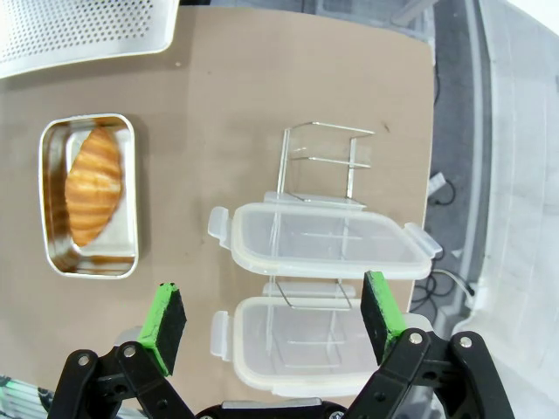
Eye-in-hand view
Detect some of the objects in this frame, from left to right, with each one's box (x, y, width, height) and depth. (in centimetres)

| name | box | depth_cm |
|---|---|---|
| rectangular metal tray | [38, 113, 101, 166] | 37.5 |
| croissant | [65, 127, 56, 120] | 31.8 |
| clear plastic container lid | [209, 203, 231, 76] | 27.6 |
| clear plastic container lid | [228, 297, 149, 100] | 31.2 |

